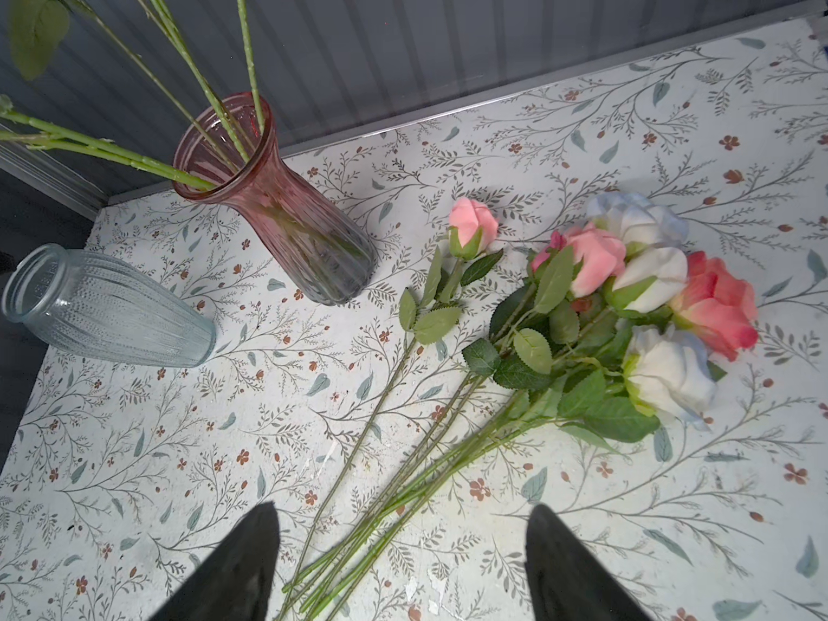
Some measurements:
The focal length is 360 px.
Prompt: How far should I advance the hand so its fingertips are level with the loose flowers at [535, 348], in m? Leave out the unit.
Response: 0.214

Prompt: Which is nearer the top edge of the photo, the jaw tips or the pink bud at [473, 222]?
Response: The pink bud at [473, 222].

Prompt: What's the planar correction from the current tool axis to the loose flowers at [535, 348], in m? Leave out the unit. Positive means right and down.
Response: [+0.123, +0.082]

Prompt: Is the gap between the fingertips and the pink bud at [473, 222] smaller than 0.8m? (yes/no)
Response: Yes.

